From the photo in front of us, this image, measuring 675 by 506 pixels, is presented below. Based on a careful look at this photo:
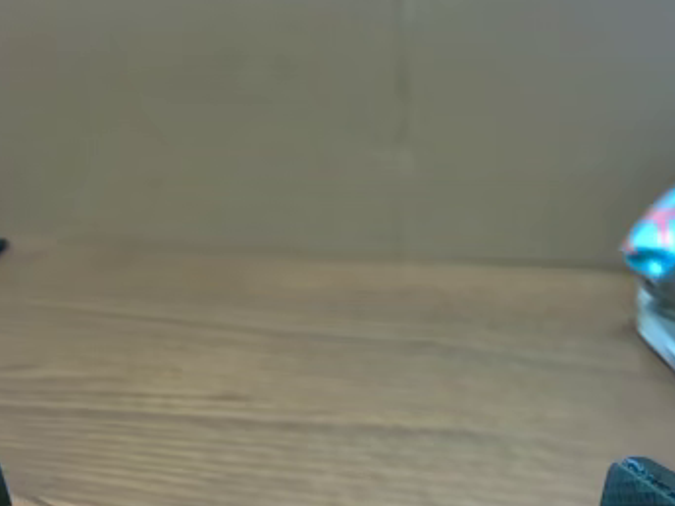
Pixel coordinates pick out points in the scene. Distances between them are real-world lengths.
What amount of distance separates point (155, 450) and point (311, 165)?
329mm

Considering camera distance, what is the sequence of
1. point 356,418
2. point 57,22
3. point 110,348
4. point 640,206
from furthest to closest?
point 57,22, point 640,206, point 110,348, point 356,418

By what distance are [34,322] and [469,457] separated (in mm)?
400

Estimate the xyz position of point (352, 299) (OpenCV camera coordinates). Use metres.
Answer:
(0.012, 0.042, 0.578)

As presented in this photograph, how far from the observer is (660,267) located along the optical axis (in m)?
0.444

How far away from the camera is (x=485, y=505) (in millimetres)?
347

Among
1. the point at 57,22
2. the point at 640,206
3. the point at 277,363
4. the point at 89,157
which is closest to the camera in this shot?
the point at 277,363

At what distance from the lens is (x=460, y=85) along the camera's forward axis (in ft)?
1.838

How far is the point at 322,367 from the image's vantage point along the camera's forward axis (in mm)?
477

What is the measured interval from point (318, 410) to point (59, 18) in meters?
0.477

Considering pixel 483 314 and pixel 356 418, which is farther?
pixel 483 314

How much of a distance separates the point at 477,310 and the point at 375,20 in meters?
0.264

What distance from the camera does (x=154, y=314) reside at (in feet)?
1.859

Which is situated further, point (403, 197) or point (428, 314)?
point (403, 197)

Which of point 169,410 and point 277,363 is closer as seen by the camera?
point 169,410

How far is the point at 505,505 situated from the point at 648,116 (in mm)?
354

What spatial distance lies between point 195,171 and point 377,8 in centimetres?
25.3

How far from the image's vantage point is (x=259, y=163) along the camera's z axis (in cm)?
64.5

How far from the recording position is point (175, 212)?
2.298 feet

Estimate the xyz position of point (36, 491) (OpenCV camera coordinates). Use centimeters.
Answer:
(-17.9, 14.2, 36.6)

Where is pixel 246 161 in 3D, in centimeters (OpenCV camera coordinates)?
(-9.4, -9.3, 64.7)

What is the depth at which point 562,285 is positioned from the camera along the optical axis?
1.912 ft

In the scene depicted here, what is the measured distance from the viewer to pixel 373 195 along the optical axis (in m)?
0.629
